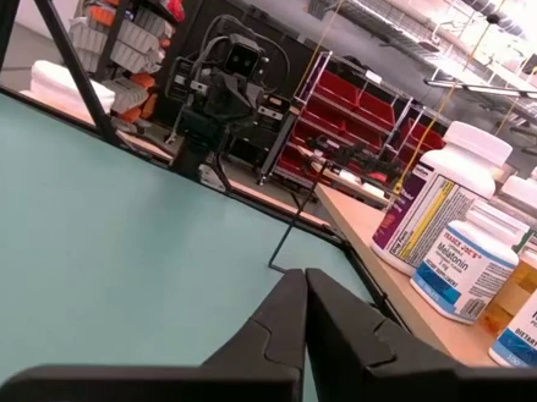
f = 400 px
Q: How long is the white bottle at (470,263), as best you can tell? Round it.
A: around 8 cm
Q: What is the distance between the camera and the white bottle at (470,263)? Round it.
A: around 27 cm
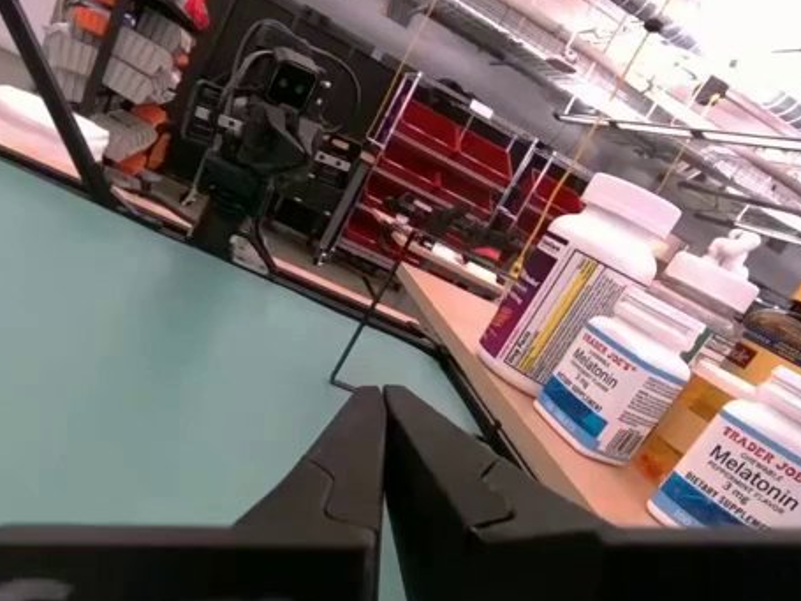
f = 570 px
Q: What is the distance between the camera and the white bottle at (620,378)? Round it.
A: around 27 cm
